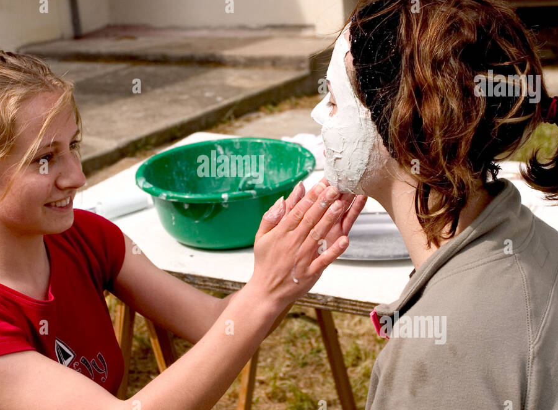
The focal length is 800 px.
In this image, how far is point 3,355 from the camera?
4.65 ft

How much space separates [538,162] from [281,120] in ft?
15.9

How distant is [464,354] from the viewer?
121cm

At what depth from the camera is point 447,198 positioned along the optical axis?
1348 mm

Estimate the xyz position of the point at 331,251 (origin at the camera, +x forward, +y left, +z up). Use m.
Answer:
(1.42, -0.09, -0.08)

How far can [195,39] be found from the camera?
27.4 ft

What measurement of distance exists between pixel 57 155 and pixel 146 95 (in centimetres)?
512

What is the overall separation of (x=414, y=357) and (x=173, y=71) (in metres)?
6.47

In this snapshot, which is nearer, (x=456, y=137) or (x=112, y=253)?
(x=456, y=137)

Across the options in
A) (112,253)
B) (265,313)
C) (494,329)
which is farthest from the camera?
(112,253)

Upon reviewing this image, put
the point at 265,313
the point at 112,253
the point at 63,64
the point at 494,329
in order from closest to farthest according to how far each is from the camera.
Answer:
the point at 494,329, the point at 265,313, the point at 112,253, the point at 63,64

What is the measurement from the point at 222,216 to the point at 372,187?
2.49 feet

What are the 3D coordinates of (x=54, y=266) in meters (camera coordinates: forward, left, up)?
(1.72, 0.49, -0.13)

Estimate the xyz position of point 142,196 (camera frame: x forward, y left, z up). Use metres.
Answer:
(2.62, 0.45, 0.03)

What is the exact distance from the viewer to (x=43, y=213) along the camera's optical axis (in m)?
1.57

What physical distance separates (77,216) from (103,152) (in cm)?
329

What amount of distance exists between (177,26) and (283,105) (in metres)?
2.65

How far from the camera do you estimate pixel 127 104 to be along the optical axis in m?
6.35

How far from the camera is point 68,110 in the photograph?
161 cm

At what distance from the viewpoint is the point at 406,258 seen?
2.11 metres

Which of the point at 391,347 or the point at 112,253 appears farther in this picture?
the point at 112,253

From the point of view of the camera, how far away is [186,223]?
2221mm

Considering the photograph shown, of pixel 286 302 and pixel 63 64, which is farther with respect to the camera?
pixel 63 64
